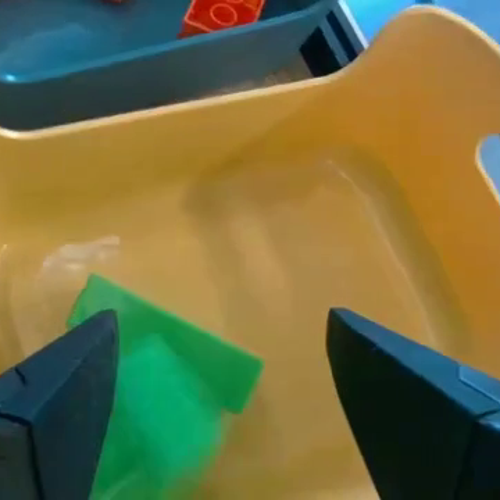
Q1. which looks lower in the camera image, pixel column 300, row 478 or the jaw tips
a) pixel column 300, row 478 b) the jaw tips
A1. a)

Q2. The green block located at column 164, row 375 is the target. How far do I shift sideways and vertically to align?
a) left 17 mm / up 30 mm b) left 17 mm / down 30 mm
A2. b)

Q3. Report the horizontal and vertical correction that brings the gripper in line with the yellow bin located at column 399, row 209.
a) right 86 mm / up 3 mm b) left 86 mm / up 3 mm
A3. a)

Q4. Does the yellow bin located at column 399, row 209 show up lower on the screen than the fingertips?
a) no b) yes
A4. a)

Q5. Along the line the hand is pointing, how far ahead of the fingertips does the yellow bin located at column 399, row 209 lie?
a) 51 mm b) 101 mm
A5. b)

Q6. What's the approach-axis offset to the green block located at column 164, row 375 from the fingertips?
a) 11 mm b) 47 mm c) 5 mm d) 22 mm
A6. d)

